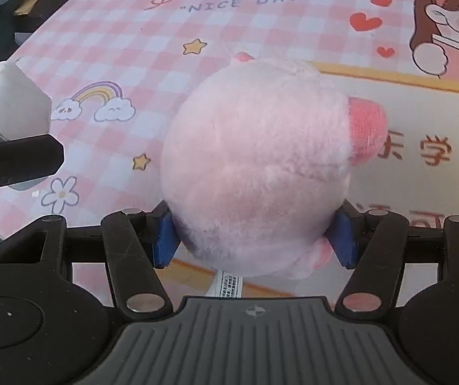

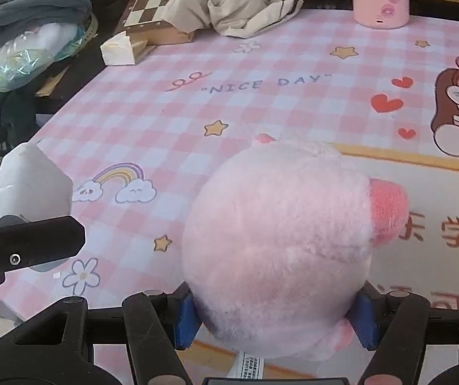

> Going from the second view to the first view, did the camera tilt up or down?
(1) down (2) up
(1) down
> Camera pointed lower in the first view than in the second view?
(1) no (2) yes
(2) yes
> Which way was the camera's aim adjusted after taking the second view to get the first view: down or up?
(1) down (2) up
(1) down
